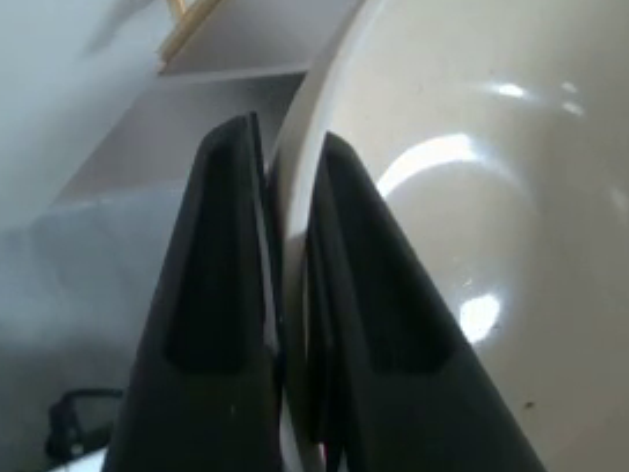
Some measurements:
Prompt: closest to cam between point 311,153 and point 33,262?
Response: The nearer one is point 311,153.

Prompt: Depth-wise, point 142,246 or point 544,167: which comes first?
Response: Point 544,167, I think.

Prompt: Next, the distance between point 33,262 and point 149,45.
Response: roughly 49.0cm

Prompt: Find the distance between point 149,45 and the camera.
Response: It's about 41.9cm away.

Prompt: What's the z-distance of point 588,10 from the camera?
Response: About 16.2cm from the camera.

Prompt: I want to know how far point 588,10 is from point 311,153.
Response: Approximately 9.2cm.

